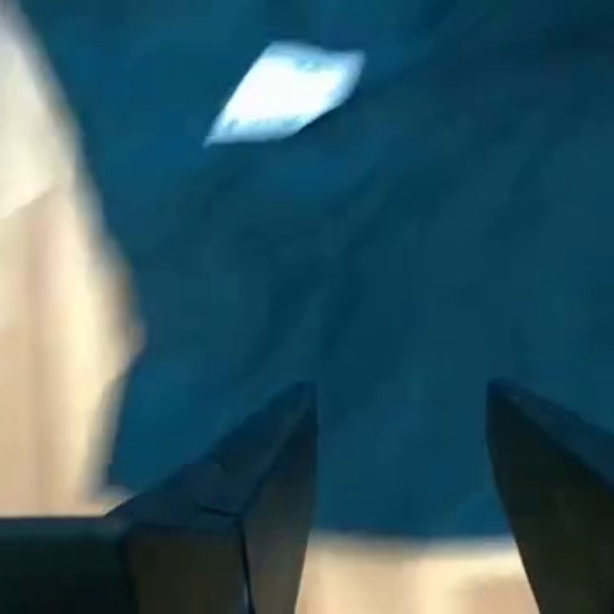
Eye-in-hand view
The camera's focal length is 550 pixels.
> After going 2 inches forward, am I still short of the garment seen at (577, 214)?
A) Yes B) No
A
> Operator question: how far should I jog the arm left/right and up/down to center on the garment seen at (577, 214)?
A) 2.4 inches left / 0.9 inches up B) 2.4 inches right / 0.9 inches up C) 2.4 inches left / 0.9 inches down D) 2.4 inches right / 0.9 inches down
B
